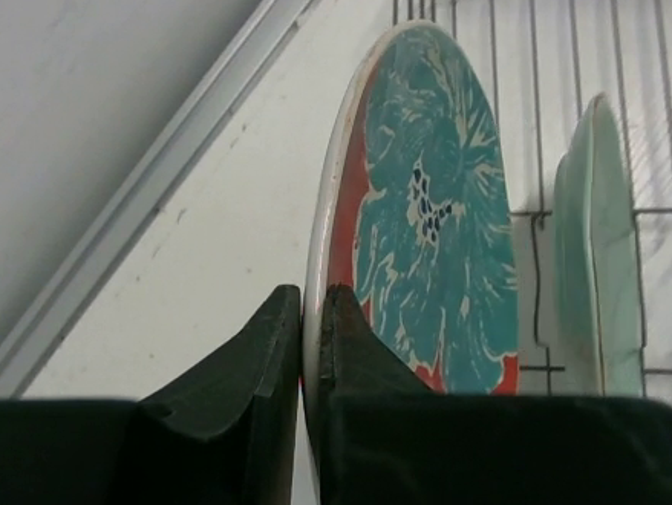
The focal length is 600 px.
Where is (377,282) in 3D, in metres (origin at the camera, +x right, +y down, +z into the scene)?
(0.012, 0.009, 0.175)

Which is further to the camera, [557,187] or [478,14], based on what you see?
[478,14]

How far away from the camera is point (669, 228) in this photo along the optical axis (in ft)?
1.380

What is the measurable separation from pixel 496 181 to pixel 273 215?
0.837 feet

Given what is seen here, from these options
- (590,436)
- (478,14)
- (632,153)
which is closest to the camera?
(590,436)

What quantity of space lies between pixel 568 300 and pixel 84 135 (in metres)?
0.401

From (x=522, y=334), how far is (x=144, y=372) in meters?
0.296

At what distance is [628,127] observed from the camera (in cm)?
43.9

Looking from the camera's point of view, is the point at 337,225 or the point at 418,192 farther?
the point at 418,192

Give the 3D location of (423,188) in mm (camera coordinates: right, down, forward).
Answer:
(30, -22, 204)

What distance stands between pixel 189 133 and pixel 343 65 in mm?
149

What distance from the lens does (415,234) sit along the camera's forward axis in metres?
0.199

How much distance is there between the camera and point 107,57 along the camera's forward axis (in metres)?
0.462

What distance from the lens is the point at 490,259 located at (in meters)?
0.256

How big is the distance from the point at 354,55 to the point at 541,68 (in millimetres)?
150

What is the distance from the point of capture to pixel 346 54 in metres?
0.498

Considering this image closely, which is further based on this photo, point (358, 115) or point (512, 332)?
point (512, 332)

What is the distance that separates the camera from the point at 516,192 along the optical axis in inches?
17.53

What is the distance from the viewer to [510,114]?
45.7 cm

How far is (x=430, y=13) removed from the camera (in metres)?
0.485

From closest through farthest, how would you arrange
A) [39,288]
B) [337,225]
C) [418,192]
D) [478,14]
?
[337,225] → [418,192] → [478,14] → [39,288]

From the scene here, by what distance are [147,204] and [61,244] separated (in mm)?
91

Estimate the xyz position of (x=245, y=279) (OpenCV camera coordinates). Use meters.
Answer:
(-0.073, 0.021, 0.483)
